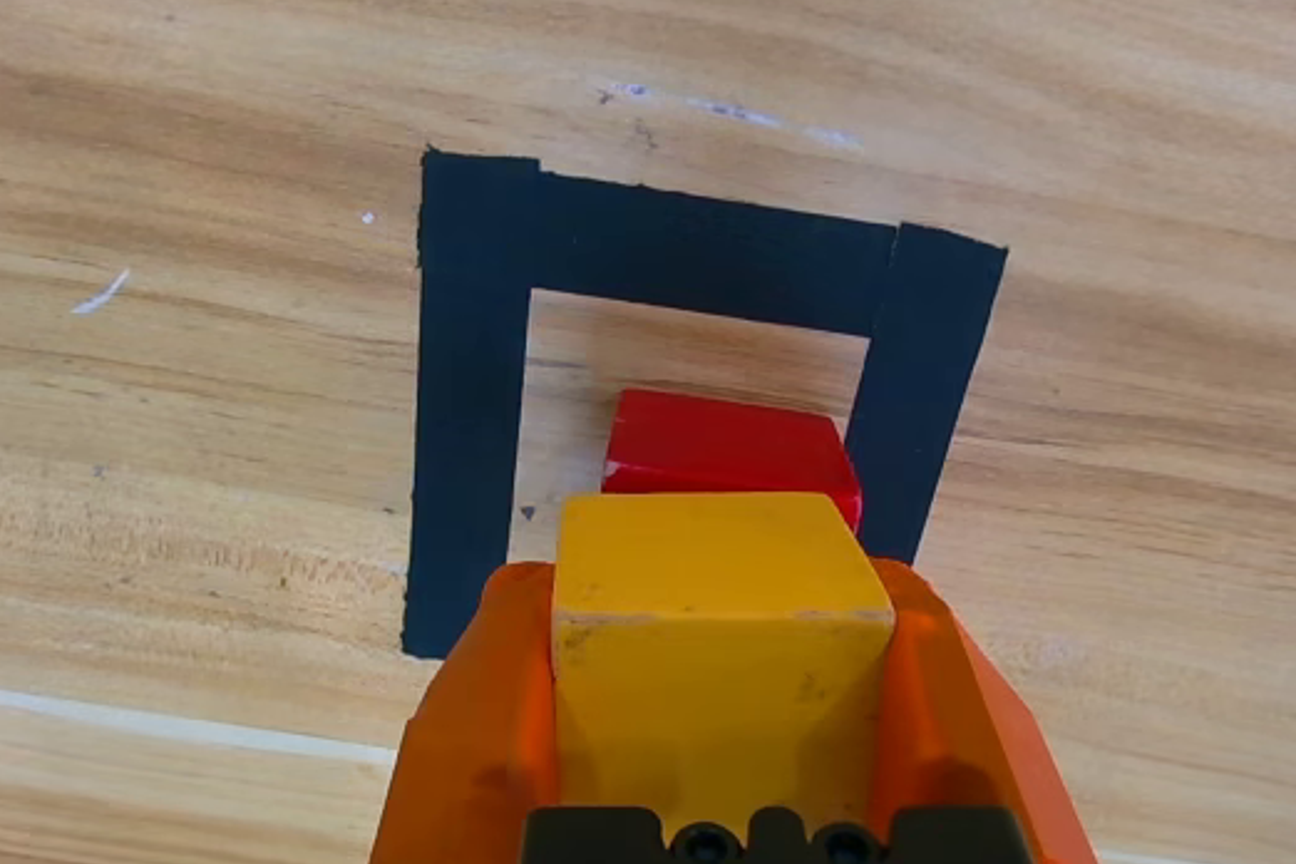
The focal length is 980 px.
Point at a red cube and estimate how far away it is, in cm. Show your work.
Pixel: (731, 458)
Edge pixels: (609, 436), (854, 475)
Size in pixels = √((854 - 609)² + (475 - 436)²) = 248 px
Real size ≈ 4.0 cm
Distance = focal length · real size / size in pixels = 980 · 4.0 / 248 = 15.8 cm
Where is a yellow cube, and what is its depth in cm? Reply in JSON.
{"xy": [721, 621], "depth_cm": 11.9}
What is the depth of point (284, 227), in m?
0.172
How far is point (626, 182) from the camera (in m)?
0.167
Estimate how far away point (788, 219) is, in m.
0.169
